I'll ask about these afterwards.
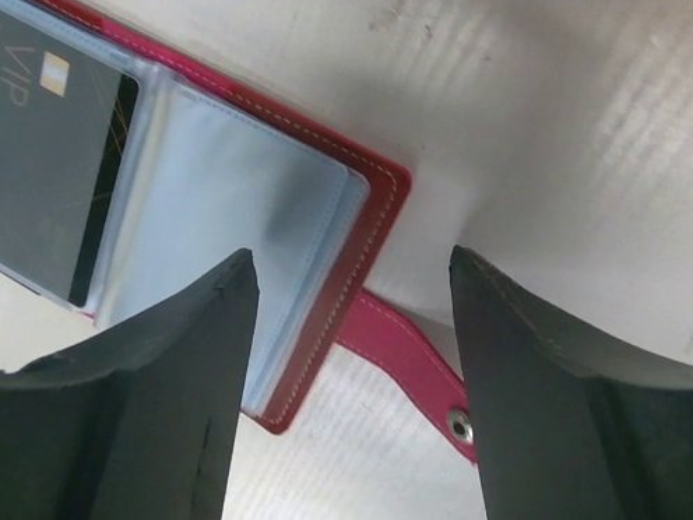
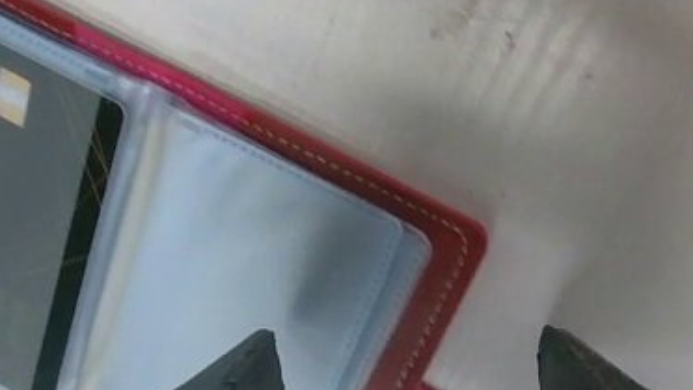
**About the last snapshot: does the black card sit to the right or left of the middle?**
left

